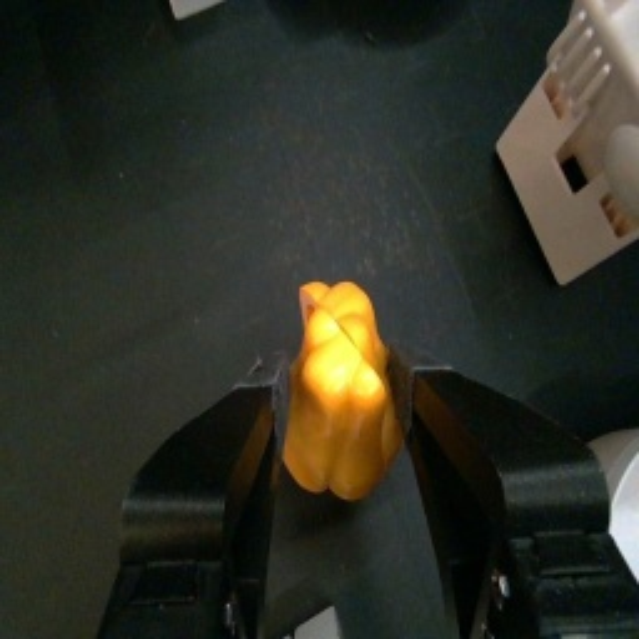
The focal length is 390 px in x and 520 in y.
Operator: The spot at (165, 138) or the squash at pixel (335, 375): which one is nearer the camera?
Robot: It looks like the squash at pixel (335, 375) is nearer.
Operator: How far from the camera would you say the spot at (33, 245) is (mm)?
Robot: 200 mm.
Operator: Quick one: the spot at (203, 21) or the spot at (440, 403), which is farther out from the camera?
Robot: It's the spot at (203, 21).
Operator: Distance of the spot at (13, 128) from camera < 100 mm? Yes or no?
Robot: No.
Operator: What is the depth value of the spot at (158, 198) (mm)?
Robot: Roughly 209 mm.
